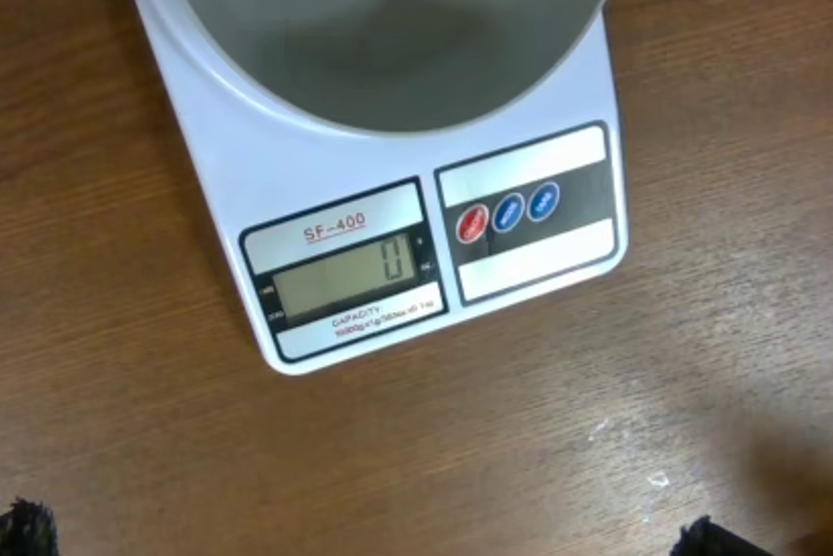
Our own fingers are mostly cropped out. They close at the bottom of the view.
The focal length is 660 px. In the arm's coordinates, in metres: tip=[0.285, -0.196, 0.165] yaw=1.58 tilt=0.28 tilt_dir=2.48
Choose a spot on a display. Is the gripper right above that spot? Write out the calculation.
Display: pixel (363, 270)
Spot straight below the gripper: (300, 312)
Error right in the picture ~ 0.024 m
Error up in the picture ~ 0.016 m
Picture right, in the arm's axes = (cos(yaw), sin(yaw)) = (cos(1.58), sin(1.58)) = (-0.009, 1.000)
Picture up, in the arm's axes = (-sin(yaw), cos(yaw)) = (-1.000, -0.009)
Move = error right * picture right + error up * picture up = 0.024 * (-0.009, 1.000) + 0.016 * (-1.000, -0.009) = (-0.016, 0.024) m
Goal = tip + move = (0.285, -0.196) + (-0.016, 0.024) = (0.269, -0.172) m
Distance to move = sqrt((-0.016)**2 + 0.024**2) = 0.029 m
Lined up (within 0.02 m)? 0.029 >= 0.02, so no
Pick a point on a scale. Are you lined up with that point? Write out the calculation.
Scale: pixel (390, 78)
Spot straight below the gripper: (300, 312)
Error right in the picture ~ 0.027 m
Error up in the picture ~ 0.081 m
Picture right, in the arm's axes = (cos(yaw), sin(yaw)) = (cos(1.58), sin(1.58)) = (-0.009, 1.000)
Picture up, in the arm's axes = (-sin(yaw), cos(yaw)) = (-1.000, -0.009)
Move = error right * picture right + error up * picture up = 0.027 * (-0.009, 1.000) + 0.081 * (-1.000, -0.009) = (-0.081, 0.026) m
Goal = tip + move = (0.285, -0.196) + (-0.081, 0.026) = (0.204, -0.170) m
Distance to move = sqrt((-0.081)**2 + 0.026**2) = 0.085 m
Lined up (within 0.02 m)? 0.085 >= 0.02, so no
